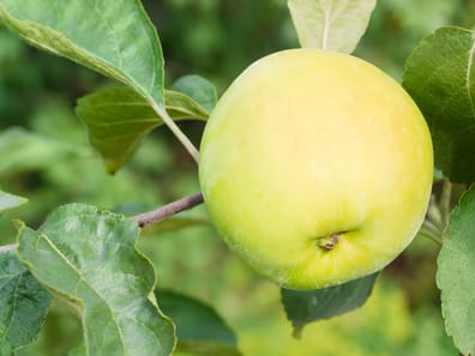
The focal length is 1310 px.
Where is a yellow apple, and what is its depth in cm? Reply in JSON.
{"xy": [317, 167], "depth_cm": 39.6}
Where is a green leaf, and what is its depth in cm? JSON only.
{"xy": [104, 295], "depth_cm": 39.9}
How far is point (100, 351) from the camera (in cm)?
38.8
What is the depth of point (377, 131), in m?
0.406
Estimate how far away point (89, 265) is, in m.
0.407
